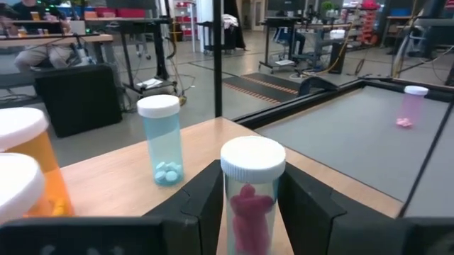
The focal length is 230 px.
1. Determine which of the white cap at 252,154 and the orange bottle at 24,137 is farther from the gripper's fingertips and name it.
The orange bottle.
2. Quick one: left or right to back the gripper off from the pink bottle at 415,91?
Left.
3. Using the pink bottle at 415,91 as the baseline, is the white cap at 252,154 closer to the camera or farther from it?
Closer.
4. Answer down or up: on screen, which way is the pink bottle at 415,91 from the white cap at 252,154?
Up.
